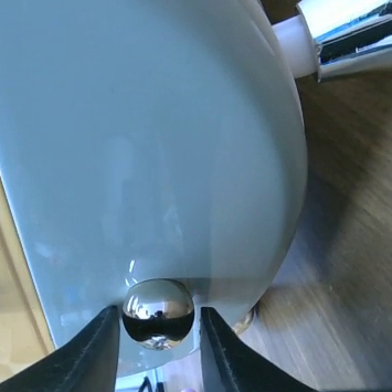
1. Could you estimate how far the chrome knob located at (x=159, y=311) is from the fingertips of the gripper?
2cm
